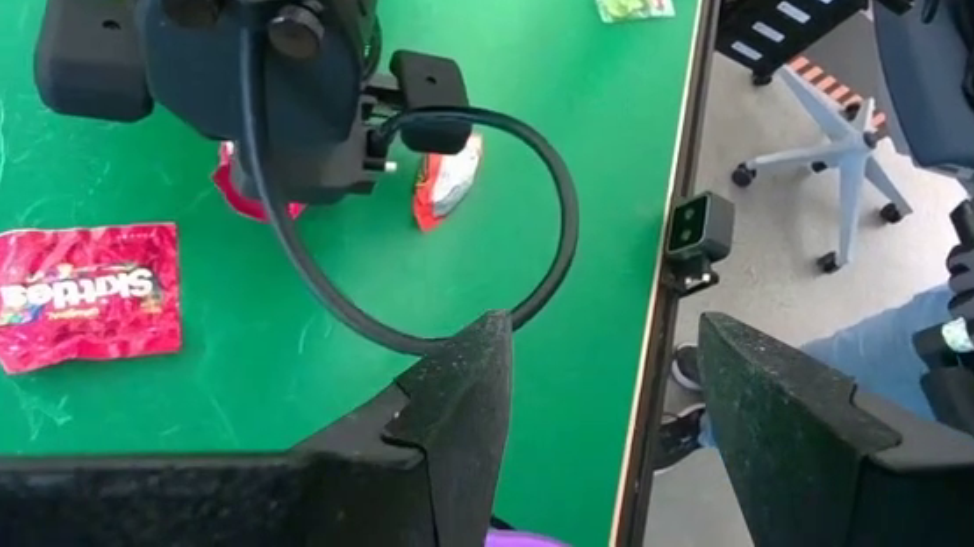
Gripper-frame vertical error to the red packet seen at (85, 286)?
It's 6.6 cm down in the gripper's frame.
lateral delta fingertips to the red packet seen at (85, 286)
Roughly 25.1 cm left.
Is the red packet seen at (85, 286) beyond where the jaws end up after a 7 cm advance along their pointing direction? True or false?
True
